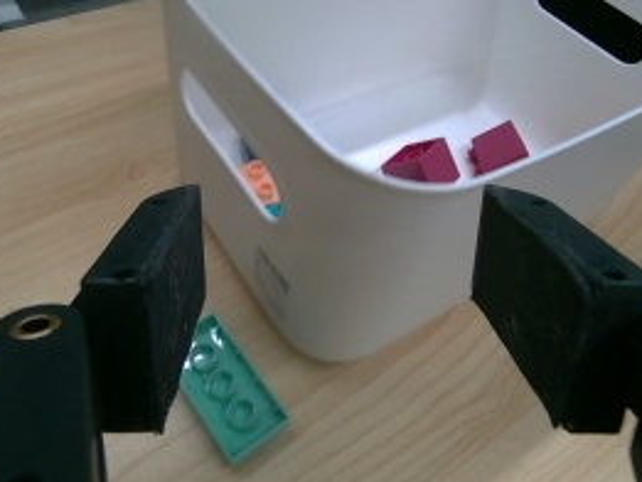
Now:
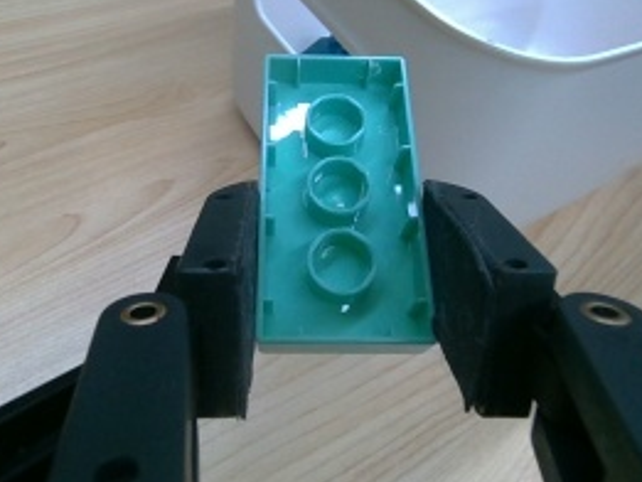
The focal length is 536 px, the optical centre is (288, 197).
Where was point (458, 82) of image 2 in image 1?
[353, 204]
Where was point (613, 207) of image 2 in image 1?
hidden
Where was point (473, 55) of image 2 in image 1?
[360, 183]
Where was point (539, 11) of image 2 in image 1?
[487, 67]
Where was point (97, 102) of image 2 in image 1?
[47, 186]
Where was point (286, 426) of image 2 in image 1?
out of view
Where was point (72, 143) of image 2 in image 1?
[21, 232]
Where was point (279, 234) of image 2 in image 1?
hidden
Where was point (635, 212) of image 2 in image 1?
hidden
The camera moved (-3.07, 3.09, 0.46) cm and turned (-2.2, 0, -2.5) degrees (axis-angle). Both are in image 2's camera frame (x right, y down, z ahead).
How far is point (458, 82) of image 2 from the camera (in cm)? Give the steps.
Match in image 1: (353, 204)
Lens distortion: small
Corrected for the turn = (353, 204) rotated by (2.2, 0, 2.5) degrees = (353, 186)
Shift in x = 353 - 458 = -105 px
Pixels from centre = 353 - 288 = 65 px
Depth = (focal length · move right - pixels from centre · move ahead) / shift = (536 · (-3.07) - 65 · 0.46) / (-105) = (-1645.52 - 29.9) / (-105) = -1675.42 / (-105) = 16.0 cm
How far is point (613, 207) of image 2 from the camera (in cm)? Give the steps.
Match in image 1: hidden, so can't triangulate
Depth by eye ≈ 32.5 cm
